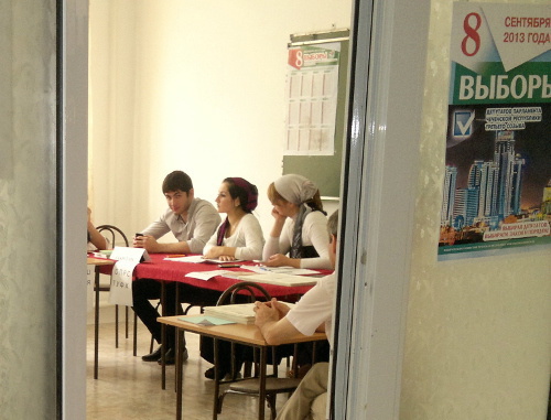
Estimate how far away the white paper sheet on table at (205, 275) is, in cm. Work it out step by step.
Opposite edges: (185, 276), (231, 272)
Actual size ≈ 25.4 cm
Apparent size = sqrt((231 - 185)^2 + (276 - 272)^2) = 46 px
Focal length ≈ 740 px
Depth = focal length * actual size / apparent size = 740 * 25.4 / 46 = 408.6 cm
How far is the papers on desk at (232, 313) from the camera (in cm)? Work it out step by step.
Opposite edges: (203, 313), (255, 313)
Actual size ≈ 22.3 cm
Apparent size = 255 - 203 = 52 px
Depth = focal length * actual size / apparent size = 740 * 22.3 / 52 = 317.3 cm
